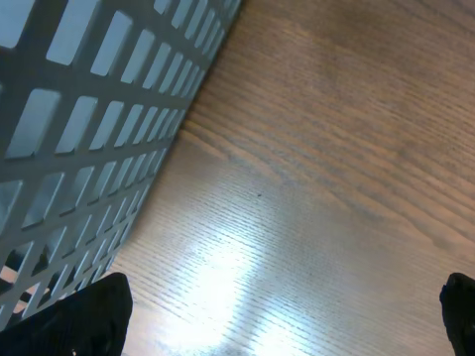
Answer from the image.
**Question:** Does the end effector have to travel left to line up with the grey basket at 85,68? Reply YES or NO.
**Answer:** YES

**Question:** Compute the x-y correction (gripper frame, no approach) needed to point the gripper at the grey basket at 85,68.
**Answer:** left by 7.6 centimeters, then up by 5.6 centimeters

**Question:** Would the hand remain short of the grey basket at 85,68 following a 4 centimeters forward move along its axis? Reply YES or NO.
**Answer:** YES

